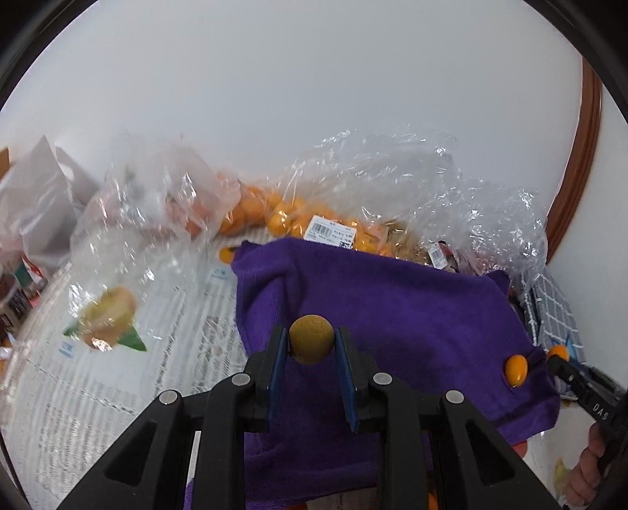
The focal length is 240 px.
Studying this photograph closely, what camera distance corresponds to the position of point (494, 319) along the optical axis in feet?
0.861

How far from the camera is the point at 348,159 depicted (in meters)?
0.305

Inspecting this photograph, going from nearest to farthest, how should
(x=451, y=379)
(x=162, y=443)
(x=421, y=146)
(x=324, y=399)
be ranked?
(x=162, y=443) < (x=324, y=399) < (x=451, y=379) < (x=421, y=146)

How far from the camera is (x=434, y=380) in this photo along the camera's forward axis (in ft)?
0.601

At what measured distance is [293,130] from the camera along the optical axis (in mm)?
308

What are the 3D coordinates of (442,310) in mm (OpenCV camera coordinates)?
(164, 48, 265)

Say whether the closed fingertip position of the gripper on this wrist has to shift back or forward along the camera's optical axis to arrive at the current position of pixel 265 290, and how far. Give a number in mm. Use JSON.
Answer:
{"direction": "forward", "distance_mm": 50}

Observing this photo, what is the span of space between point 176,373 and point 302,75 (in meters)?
0.378

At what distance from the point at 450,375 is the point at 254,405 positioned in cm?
20.4

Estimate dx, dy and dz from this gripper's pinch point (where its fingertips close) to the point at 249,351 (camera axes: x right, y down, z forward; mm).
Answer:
(-43, 23, 33)

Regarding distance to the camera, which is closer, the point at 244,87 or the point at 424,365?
the point at 424,365

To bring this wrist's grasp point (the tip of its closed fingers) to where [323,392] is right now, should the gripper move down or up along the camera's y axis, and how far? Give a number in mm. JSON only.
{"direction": "down", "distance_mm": 50}

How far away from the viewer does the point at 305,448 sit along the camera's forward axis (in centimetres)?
10.4

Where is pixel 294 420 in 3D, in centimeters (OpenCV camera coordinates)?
(-0.9, 8.4, 11.8)

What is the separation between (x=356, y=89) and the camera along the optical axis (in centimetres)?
27.4

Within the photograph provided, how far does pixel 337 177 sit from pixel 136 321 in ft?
0.951

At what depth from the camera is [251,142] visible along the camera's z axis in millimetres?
314

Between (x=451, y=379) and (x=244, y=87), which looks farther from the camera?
(x=244, y=87)

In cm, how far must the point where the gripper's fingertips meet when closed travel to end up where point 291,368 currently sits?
4.3

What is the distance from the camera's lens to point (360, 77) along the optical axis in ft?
0.858

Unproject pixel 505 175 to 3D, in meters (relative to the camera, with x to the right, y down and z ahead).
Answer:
(0.418, -0.206, 0.358)

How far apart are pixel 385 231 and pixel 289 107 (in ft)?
0.741

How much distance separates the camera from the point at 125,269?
18.5cm

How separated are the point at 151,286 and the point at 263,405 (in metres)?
0.182

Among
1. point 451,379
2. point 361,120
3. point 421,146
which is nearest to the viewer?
point 451,379

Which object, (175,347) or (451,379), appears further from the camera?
(451,379)

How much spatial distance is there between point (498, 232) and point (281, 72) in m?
0.409
